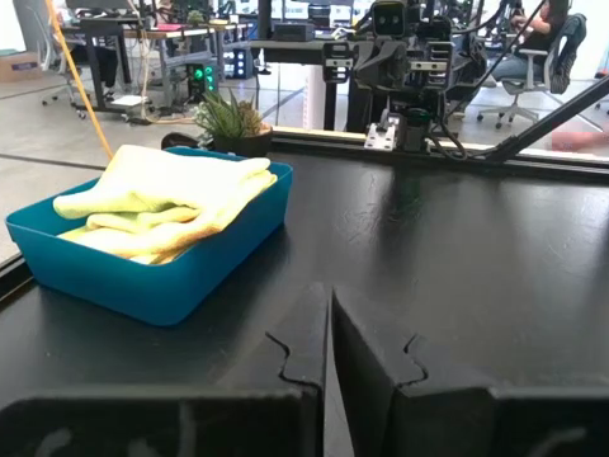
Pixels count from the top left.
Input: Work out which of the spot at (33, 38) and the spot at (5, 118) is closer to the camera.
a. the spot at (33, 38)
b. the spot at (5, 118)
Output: b.
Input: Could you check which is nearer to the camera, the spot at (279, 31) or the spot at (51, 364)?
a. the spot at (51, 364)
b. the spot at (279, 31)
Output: a.
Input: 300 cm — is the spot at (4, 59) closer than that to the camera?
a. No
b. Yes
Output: a.
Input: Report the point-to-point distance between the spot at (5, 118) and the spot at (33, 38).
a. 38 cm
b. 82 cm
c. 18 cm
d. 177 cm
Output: d.
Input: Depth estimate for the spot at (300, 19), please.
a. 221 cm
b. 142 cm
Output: b.
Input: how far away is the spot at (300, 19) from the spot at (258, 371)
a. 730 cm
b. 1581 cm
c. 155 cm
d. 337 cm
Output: c.
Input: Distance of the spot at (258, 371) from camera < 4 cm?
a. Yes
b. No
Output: b.
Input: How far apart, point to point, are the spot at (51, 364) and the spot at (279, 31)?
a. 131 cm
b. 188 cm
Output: a.
